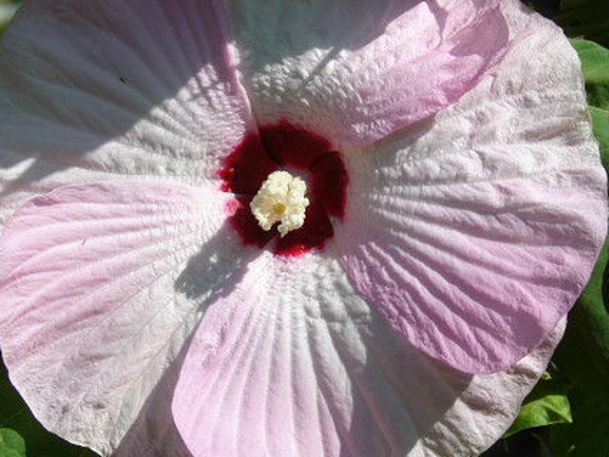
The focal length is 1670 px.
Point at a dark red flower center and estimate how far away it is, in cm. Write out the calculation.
Pixel: (293, 161)
Opposite edges: (255, 133), (323, 245)
Span in pixels = √((323 − 255)² + (245 − 133)²) = 131 px
Physical span ≈ 4.2 cm
Distance from the camera = focal length × physical span ÷ span in pixels = 1670 × 4.2 ÷ 131 = 53.5 cm
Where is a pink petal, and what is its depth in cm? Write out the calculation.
Pixel: (328, 397)
Opposite edges: (185, 363), (500, 431)
Span in pixels = √((500 − 185)² + (431 − 363)²) = 322 px
Physical span ≈ 9.6 cm
Distance from the camera = focal length × physical span ÷ span in pixels = 1670 × 9.6 ÷ 322 = 49.8 cm
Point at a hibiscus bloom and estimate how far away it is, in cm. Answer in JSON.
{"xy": [283, 201], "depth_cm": 51.6}
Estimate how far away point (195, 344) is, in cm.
50.1
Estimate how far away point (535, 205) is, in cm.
48.5
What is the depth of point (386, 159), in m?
0.510
